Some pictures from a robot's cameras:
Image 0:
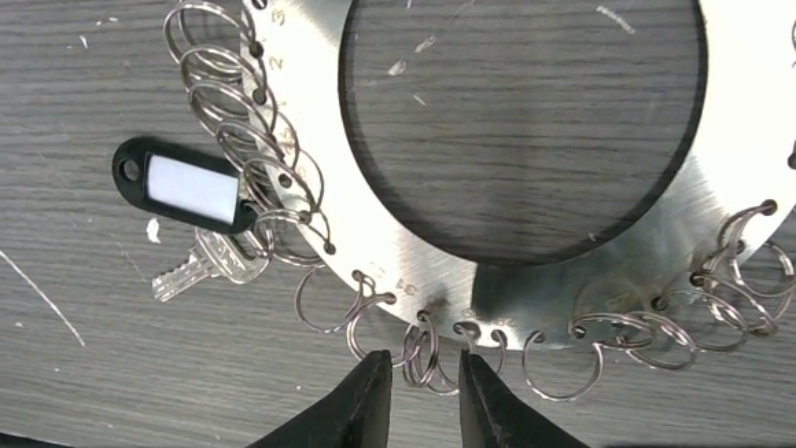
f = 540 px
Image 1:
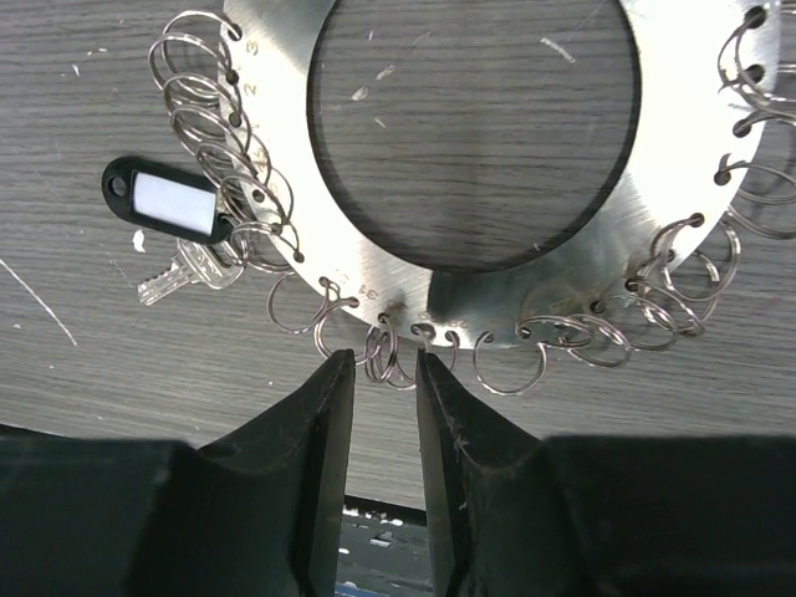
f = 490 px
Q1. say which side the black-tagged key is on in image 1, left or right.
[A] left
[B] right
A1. [A]

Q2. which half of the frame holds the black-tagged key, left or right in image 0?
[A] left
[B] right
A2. [A]

